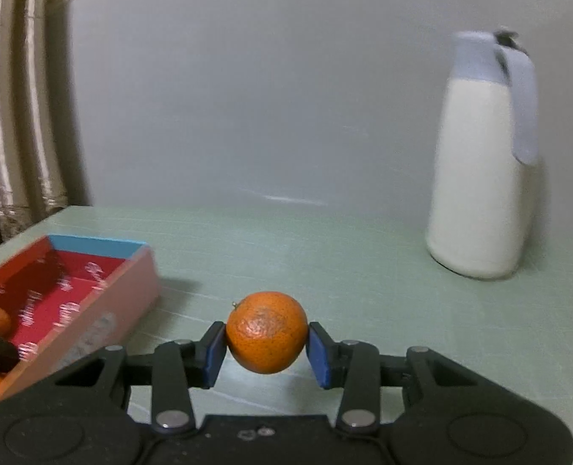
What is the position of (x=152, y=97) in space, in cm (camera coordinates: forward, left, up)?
(50.3, 24.1, 25.3)

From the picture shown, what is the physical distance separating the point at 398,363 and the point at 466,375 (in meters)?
0.02

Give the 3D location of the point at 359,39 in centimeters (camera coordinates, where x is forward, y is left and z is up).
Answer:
(37.0, -10.4, 26.8)

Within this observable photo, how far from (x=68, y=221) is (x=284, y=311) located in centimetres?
58.5

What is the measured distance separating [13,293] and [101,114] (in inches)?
17.94

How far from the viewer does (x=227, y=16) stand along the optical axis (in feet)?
1.34

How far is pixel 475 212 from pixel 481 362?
0.15m

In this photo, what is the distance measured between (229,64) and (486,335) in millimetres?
490

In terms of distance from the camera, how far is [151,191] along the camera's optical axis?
0.58 meters

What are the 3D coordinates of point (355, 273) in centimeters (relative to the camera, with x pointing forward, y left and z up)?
(33.2, -7.5, -4.3)

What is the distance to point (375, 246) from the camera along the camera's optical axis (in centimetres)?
39.1

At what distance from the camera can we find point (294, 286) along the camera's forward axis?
313 mm

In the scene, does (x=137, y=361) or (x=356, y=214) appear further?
(x=356, y=214)

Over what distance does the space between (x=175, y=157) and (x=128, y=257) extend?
29.9cm

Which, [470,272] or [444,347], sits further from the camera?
[470,272]

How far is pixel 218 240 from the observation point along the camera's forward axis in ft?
1.36

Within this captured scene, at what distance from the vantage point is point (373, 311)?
0.27m

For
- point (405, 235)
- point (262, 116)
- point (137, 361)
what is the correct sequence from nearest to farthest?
point (137, 361) < point (405, 235) < point (262, 116)

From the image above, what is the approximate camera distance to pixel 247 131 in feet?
1.56

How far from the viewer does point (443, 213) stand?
0.32m

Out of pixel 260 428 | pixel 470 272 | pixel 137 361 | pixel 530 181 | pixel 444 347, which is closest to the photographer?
pixel 260 428

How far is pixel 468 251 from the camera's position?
0.985 ft

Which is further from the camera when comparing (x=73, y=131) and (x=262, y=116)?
(x=73, y=131)
